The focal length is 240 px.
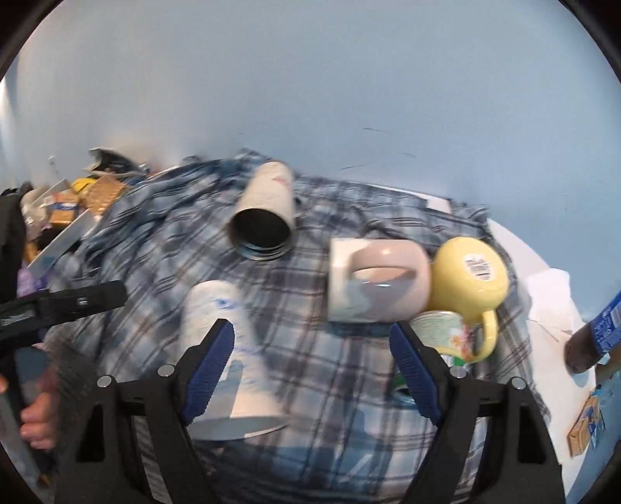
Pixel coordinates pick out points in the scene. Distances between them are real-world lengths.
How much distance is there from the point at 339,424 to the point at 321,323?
105 millimetres

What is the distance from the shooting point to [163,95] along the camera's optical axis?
35.4 centimetres

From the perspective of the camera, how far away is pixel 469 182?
1.196 feet

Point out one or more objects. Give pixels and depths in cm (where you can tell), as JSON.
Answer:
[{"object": "paper cup", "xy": [248, 378]}, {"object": "green can", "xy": [443, 330], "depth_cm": 16.5}, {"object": "yellow mug", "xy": [470, 275], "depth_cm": 16.9}]

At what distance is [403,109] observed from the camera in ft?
1.020

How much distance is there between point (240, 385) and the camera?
0.127 meters

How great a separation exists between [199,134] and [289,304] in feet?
1.377

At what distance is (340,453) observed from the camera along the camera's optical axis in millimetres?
151

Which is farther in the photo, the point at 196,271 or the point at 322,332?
the point at 196,271

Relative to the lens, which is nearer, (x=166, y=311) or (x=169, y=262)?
(x=166, y=311)

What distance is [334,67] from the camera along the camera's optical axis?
0.286 m

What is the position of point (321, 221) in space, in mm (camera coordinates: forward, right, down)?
(343, 17, -54)

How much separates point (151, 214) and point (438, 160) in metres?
0.518

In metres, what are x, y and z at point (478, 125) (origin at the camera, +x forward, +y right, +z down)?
(0.281, 0.286, -0.227)

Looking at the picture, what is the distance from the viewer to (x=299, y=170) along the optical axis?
0.449m

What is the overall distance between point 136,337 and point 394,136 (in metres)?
0.487

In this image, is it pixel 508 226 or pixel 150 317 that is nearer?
pixel 150 317

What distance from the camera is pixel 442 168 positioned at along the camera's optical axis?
36.6 cm
